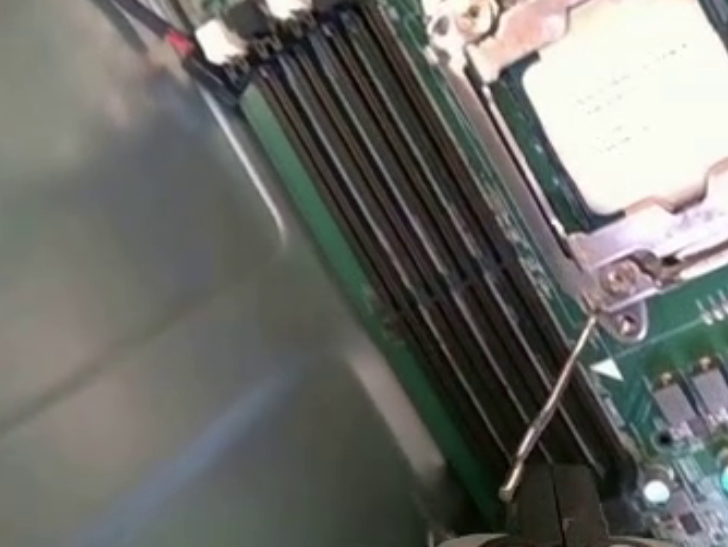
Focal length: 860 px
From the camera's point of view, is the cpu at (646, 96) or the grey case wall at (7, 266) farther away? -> The more distant is the cpu.
